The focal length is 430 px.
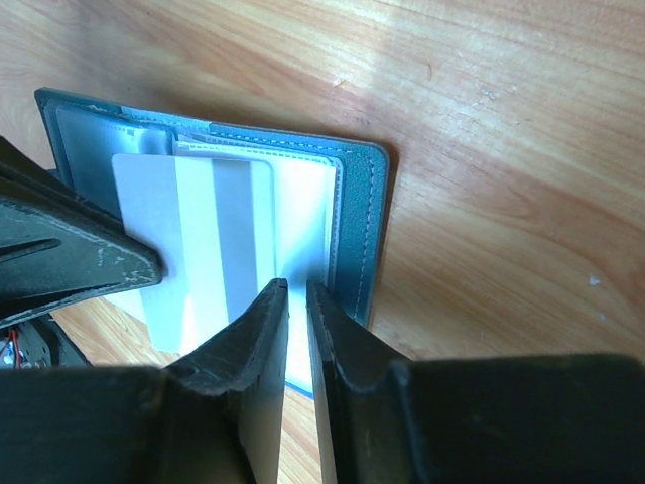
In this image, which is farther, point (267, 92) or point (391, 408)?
point (267, 92)

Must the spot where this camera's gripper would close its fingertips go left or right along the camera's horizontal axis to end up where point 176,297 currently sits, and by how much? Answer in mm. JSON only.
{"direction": "left", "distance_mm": 44}

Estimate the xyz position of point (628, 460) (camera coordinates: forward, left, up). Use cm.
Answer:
(3.0, -2.1, -1.5)

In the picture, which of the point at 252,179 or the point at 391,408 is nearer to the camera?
the point at 391,408

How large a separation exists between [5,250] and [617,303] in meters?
0.183

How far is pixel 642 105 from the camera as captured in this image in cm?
8.7

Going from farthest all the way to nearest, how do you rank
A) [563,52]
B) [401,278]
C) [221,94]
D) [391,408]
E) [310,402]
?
[310,402]
[221,94]
[401,278]
[563,52]
[391,408]

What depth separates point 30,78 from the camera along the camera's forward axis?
0.247m

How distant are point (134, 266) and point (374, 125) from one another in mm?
96

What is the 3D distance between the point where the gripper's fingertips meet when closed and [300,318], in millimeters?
13

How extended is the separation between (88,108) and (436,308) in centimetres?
14.8

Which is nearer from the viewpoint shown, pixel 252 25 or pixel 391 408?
pixel 391 408

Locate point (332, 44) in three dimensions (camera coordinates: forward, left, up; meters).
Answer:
(0.123, -0.003, 0.056)

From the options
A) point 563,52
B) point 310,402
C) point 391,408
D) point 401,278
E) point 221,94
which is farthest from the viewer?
point 310,402

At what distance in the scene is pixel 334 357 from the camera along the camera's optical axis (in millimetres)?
84

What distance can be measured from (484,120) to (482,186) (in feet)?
0.052

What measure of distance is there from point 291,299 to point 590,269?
0.091 m

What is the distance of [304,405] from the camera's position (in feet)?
0.599

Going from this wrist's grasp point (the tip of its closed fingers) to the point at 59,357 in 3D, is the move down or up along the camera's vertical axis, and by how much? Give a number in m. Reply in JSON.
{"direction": "down", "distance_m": 0.082}

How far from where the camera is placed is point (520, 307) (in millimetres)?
114

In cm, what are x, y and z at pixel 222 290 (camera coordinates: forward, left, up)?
(15.7, 3.7, -1.8)

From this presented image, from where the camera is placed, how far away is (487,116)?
0.342ft

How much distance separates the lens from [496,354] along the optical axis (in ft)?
0.408

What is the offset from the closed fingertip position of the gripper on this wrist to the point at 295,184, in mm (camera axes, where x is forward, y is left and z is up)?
(-14, -4, 35)

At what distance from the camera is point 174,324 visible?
0.564ft

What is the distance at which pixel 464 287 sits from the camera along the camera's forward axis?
0.122m

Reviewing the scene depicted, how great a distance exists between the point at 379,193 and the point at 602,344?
2.60 inches
